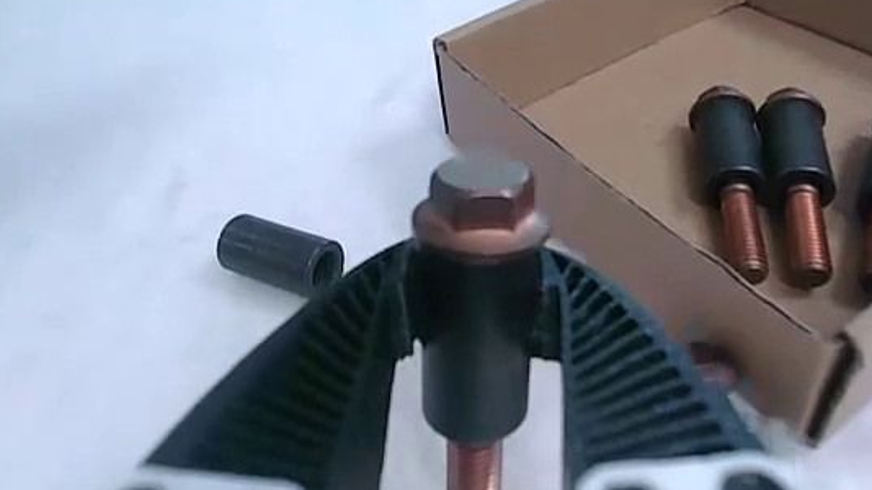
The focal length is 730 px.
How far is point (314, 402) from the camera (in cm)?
9.1
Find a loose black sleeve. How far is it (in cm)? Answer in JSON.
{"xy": [278, 252], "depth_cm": 21.5}
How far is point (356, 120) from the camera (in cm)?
29.9
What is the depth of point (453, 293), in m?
0.112
